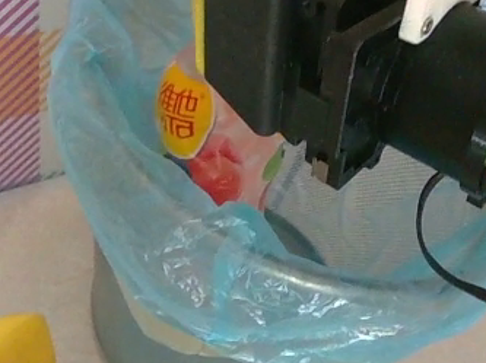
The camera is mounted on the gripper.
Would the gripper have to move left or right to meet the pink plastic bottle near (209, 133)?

Pretty sure it's left.

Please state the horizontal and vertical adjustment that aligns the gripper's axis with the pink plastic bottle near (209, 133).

You'd move 33 millimeters left and 44 millimeters down.

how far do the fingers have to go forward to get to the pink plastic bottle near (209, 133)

165 millimeters in the pointing direction.

